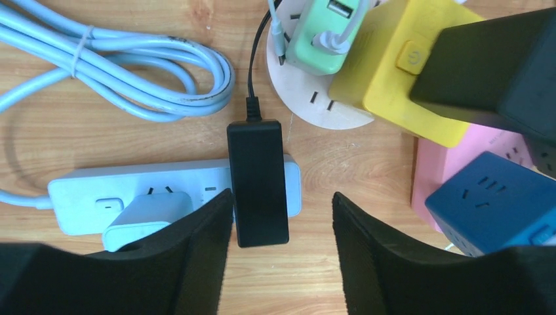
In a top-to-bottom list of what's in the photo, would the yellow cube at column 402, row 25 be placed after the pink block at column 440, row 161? no
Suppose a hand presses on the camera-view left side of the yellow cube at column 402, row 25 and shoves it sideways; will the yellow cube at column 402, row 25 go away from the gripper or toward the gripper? away from the gripper
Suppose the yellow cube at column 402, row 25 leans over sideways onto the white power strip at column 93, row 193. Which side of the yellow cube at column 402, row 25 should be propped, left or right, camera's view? left
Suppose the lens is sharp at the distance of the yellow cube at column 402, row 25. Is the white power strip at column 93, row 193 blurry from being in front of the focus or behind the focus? behind the focus
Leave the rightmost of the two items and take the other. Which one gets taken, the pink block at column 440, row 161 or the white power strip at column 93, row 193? the white power strip
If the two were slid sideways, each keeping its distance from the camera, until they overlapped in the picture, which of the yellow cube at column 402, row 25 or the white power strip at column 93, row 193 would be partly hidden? the white power strip
